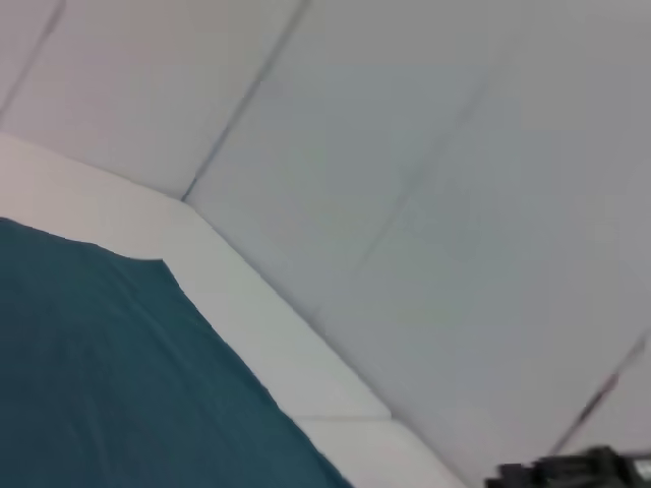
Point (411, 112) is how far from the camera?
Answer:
Maybe 94.2 cm.
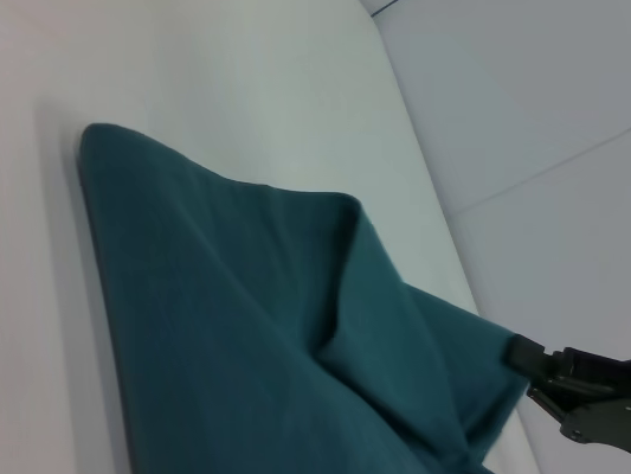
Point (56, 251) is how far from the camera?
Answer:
Maybe 28.1 cm.
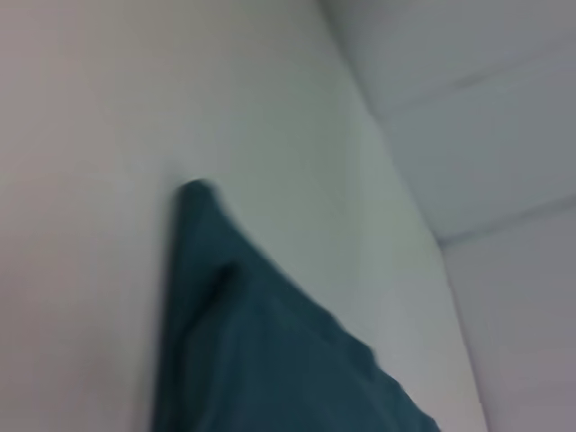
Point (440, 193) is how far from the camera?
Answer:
Maybe 110.6 cm.
